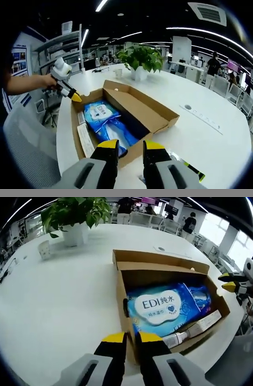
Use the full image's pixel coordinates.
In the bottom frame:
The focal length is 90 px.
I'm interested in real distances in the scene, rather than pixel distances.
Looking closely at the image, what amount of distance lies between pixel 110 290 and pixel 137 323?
12.0 centimetres

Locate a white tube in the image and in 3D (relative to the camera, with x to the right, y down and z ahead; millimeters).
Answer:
(196,329), at (145, 82, 145)

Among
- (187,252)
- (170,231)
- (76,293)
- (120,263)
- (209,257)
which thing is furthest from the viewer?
(209,257)

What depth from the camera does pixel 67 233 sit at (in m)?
0.314

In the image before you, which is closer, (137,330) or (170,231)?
(137,330)

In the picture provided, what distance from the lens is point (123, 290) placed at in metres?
0.143

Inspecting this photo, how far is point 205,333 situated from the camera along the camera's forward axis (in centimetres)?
12.3

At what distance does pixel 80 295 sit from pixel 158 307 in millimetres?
195

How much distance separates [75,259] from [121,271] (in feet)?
0.876

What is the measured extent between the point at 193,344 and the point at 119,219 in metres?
2.961

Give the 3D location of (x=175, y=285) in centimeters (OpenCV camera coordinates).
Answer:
(12.4, -1.6, 21.8)

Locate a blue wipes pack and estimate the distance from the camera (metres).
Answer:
(163, 309), 0.184 metres

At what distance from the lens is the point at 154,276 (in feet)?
0.637

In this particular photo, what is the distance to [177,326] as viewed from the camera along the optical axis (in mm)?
165

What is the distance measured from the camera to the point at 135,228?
0.731m

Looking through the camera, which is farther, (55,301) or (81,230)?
(81,230)

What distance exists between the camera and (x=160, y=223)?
6.652 ft

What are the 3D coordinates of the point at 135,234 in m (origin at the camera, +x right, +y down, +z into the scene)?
(0.056, -0.424, 0.595)

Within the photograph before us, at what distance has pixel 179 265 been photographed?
0.356 meters

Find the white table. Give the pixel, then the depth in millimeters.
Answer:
(53, 300), 202 millimeters
